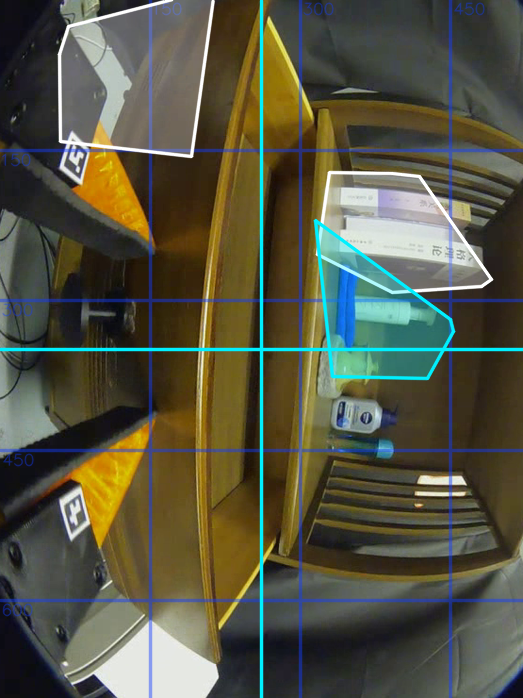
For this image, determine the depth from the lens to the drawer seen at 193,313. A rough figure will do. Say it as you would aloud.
One hundred twenty-eight millimetres

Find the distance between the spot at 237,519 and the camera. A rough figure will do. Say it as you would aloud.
Three hundred fifty-one millimetres

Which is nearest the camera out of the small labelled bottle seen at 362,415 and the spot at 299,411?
The spot at 299,411

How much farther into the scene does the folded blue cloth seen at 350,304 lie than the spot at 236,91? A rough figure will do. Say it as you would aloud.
Three hundred thirty-six millimetres

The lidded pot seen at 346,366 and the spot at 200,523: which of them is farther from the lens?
The lidded pot seen at 346,366

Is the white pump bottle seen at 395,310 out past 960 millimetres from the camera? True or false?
False

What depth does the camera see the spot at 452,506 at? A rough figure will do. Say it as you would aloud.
Three hundred ninety-seven millimetres

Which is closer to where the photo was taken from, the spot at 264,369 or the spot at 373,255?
The spot at 373,255

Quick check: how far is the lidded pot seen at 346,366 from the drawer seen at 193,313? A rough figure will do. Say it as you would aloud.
Two hundred fifty-one millimetres

